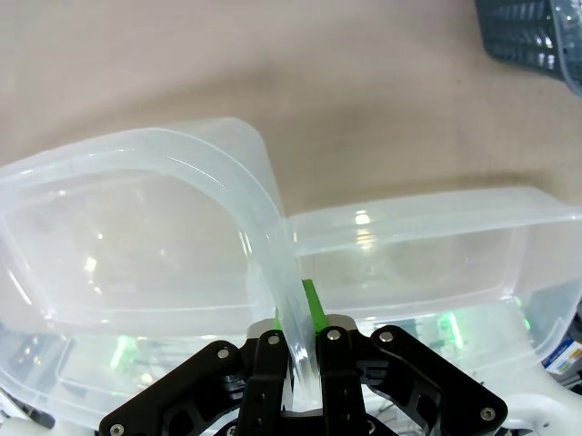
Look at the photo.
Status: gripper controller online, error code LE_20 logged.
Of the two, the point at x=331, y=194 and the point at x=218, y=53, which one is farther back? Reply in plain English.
My answer is the point at x=331, y=194.
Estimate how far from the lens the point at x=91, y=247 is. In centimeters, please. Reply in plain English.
The camera is 33.8 centimeters from the point at x=91, y=247.
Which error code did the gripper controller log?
The gripper controller logged error code LE_20.
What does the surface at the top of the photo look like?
A plain, beige surface
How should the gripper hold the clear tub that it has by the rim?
Grip the rim firmly but gently, and keep the tub level as it is lifted.
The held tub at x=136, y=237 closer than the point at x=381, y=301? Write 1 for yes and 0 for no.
1
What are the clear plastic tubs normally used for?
Storing or holding things
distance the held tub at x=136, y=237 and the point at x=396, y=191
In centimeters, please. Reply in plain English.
roughly 27.4 centimeters
